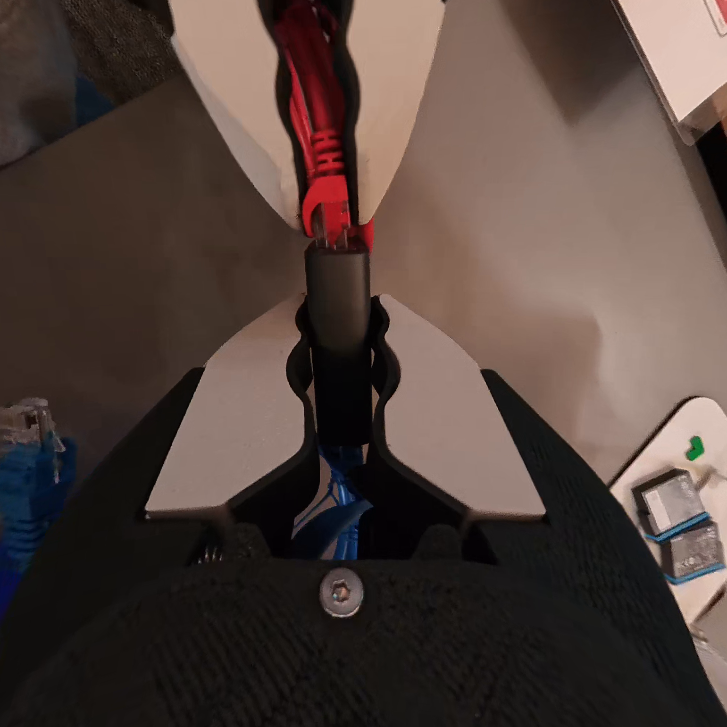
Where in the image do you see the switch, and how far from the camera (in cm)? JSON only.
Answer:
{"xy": [336, 297], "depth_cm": 10.1}

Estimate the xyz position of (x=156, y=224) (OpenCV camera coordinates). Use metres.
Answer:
(-0.123, -0.083, 0.211)

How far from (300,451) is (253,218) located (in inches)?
7.61

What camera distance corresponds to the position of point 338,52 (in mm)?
87

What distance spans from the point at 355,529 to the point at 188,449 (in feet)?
0.198

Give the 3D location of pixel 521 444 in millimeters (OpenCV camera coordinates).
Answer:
(31, 15, 79)

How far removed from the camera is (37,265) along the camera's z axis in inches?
7.84

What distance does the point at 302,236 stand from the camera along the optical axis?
23.5cm

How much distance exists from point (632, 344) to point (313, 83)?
0.327 m

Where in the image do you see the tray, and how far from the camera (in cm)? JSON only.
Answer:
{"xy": [701, 430], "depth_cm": 35.1}

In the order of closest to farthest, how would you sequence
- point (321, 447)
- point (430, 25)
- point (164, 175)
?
point (430, 25) → point (321, 447) → point (164, 175)

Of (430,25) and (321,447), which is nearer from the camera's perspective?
(430,25)

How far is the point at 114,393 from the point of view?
222mm

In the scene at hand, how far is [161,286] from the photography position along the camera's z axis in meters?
0.218

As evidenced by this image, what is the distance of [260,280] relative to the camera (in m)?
0.233

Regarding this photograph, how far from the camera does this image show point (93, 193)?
7.87 inches

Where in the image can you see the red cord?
(323, 160)

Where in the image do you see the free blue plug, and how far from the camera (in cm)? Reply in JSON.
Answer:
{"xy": [22, 425], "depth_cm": 15.6}

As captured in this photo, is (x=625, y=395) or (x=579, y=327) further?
(x=625, y=395)

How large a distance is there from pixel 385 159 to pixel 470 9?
0.782ft

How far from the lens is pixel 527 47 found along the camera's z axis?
253 millimetres
